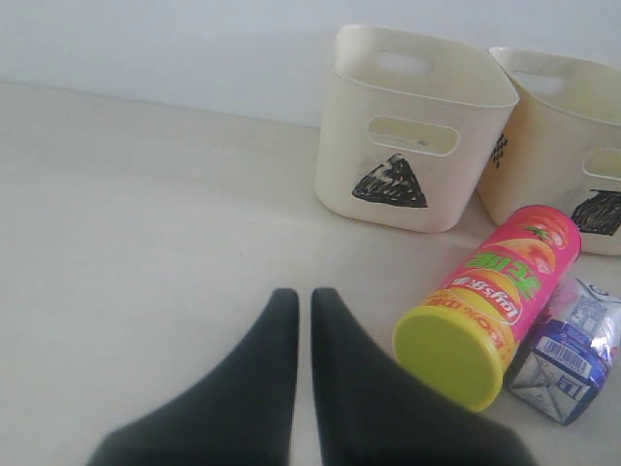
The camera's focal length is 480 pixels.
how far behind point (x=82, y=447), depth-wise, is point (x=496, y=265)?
about 7.9 cm
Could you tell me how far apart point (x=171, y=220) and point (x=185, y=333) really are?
about 13.6 cm
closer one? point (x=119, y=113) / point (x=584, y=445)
point (x=584, y=445)
